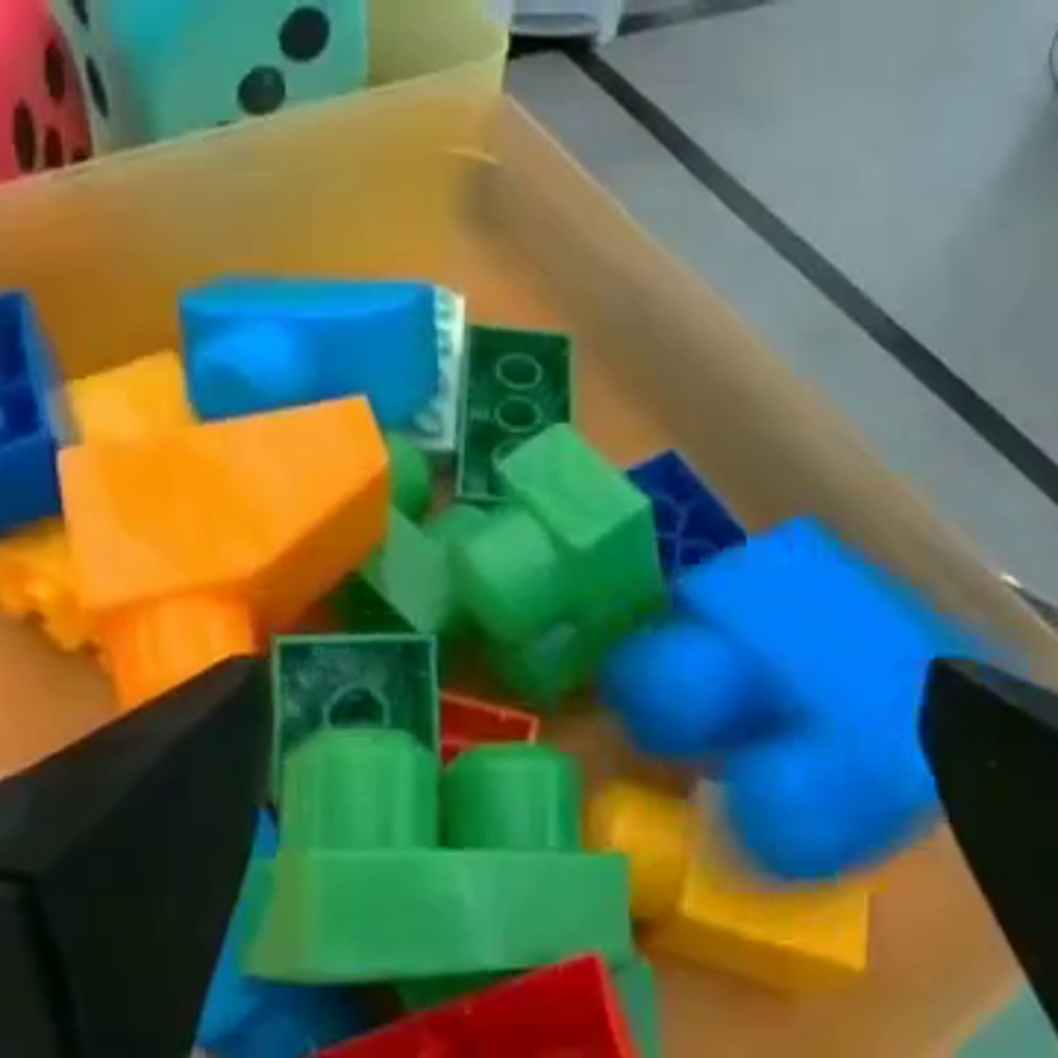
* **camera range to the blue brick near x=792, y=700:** 18.7 centimeters
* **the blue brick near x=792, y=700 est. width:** 6.7 centimeters
